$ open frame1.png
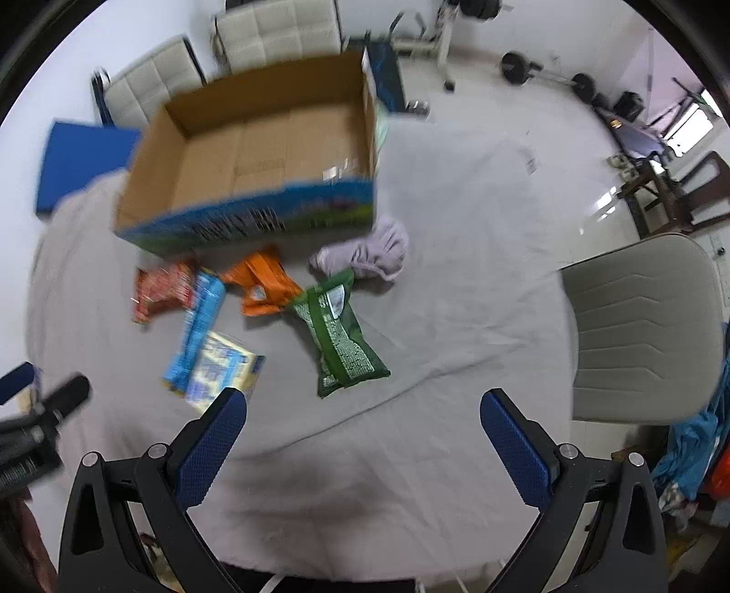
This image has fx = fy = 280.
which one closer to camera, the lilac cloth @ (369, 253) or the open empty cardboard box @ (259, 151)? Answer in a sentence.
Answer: The nearer one is the lilac cloth.
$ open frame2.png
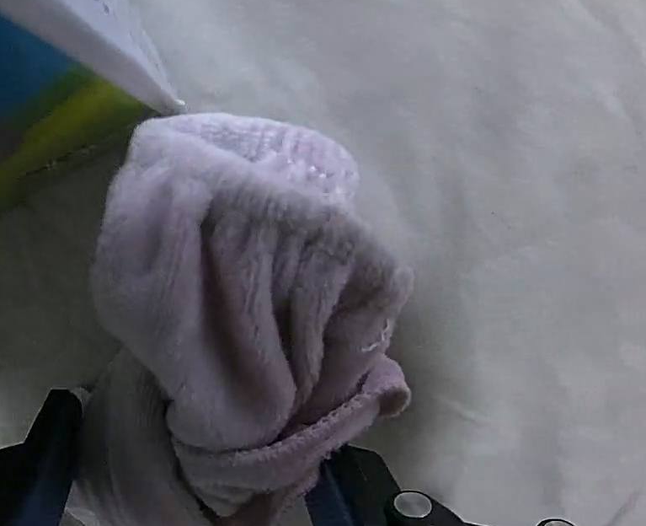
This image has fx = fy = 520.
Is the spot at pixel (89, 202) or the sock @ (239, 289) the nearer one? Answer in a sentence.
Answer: The sock @ (239, 289) is nearer.
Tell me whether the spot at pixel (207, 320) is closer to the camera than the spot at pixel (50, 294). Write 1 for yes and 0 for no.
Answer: 1
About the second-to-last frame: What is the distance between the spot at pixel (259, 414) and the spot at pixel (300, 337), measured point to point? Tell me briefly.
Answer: Just about 10.1 cm.
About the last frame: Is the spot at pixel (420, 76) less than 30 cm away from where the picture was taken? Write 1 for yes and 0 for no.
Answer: 1
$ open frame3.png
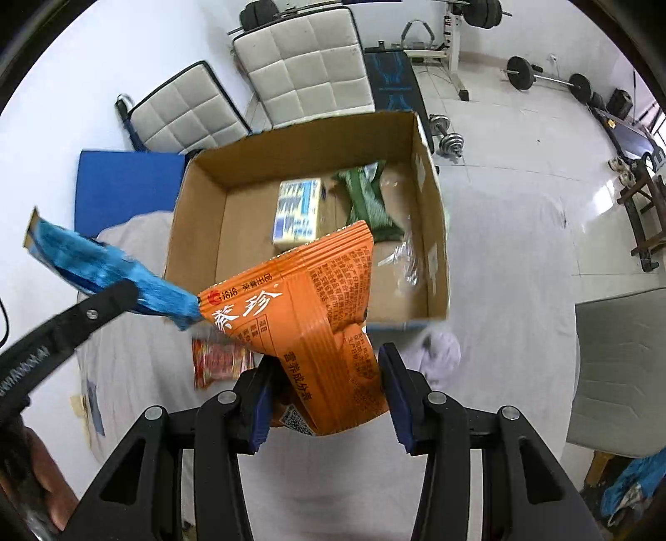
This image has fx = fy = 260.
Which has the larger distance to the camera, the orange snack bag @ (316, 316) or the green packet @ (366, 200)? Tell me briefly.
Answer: Farther: the green packet
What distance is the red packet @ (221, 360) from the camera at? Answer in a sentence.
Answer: I'd say 32.9 cm.
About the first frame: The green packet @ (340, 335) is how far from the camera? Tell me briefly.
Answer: 26.4 cm.
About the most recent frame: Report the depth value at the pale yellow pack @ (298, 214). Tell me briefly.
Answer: 31.9 cm or so.
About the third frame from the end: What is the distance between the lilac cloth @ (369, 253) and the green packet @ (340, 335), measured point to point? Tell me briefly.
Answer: Around 8.7 cm.
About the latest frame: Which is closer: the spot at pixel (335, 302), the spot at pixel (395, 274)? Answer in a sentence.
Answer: It looks like the spot at pixel (335, 302) is nearer.
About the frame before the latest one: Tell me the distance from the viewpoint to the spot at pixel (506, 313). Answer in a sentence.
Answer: It's 12.5 cm away.
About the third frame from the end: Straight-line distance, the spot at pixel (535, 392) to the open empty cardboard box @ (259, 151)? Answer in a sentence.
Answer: It's about 49.9 cm.
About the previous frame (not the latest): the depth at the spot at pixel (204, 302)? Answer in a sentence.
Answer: I'd estimate 8.2 cm.
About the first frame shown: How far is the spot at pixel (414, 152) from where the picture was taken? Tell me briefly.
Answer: Roughly 34.8 cm.
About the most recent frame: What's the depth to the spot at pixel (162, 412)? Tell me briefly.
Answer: Approximately 6.4 cm.
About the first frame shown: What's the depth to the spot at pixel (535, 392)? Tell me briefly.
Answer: Maybe 28.5 cm.
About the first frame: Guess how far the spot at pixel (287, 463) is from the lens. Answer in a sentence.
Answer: The camera is 27.6 cm from the spot at pixel (287, 463).
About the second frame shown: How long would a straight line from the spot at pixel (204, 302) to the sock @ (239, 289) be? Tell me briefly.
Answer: Estimated: 0.6 cm.
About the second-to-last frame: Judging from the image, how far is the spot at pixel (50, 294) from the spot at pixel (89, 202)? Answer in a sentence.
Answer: They're about 2.5 cm apart.
